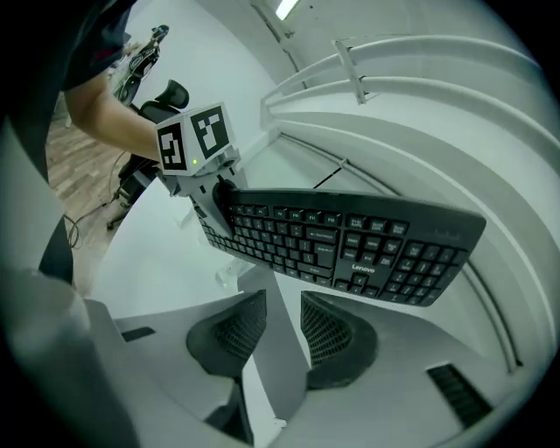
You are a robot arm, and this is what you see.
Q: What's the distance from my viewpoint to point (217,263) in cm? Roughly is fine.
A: It's 64 cm away.
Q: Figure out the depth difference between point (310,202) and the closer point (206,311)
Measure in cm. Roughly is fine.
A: Looks like 7 cm.
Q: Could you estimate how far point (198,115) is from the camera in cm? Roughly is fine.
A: About 10 cm from the camera.
